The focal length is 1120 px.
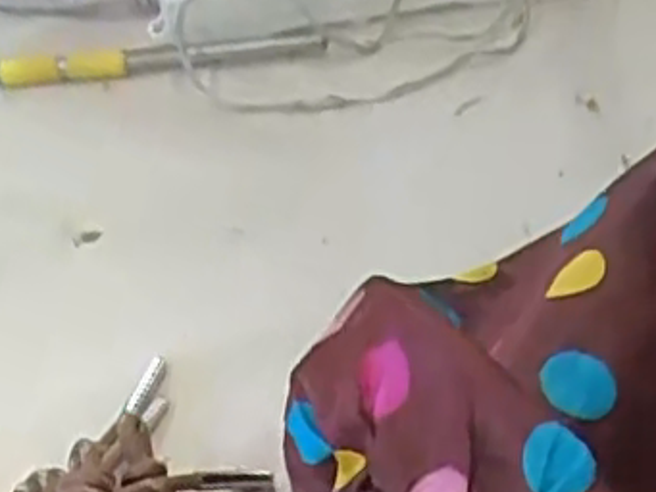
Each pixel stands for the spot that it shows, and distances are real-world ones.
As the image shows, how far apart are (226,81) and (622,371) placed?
0.29 metres

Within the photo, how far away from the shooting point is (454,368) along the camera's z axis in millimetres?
232

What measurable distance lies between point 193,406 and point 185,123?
0.480 feet

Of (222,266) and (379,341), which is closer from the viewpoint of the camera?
(379,341)

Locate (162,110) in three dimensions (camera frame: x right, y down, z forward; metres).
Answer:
(-0.071, -0.059, 0.490)

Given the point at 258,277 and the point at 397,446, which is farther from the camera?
the point at 258,277

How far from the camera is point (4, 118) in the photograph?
49.5 cm

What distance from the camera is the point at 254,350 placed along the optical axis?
394 millimetres

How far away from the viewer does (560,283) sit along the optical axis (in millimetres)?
263

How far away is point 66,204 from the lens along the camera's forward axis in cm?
45.0

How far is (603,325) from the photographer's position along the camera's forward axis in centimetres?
25.3

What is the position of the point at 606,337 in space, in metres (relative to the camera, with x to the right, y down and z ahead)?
(0.063, 0.021, 0.251)

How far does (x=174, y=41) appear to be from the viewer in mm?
518

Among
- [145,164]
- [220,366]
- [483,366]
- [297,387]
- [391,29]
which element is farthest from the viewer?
[391,29]

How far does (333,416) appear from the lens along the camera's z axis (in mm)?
250

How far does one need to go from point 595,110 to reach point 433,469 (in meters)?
0.27

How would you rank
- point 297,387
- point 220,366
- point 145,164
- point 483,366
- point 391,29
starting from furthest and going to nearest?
point 391,29, point 145,164, point 220,366, point 297,387, point 483,366

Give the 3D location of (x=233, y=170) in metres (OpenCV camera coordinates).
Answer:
(-0.038, -0.031, 0.456)

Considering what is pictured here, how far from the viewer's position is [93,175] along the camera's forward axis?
1.512 ft

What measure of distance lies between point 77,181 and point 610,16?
0.25m

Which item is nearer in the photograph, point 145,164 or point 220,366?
point 220,366

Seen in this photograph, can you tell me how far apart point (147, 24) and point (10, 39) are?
7.0 cm

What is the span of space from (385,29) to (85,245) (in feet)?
0.58
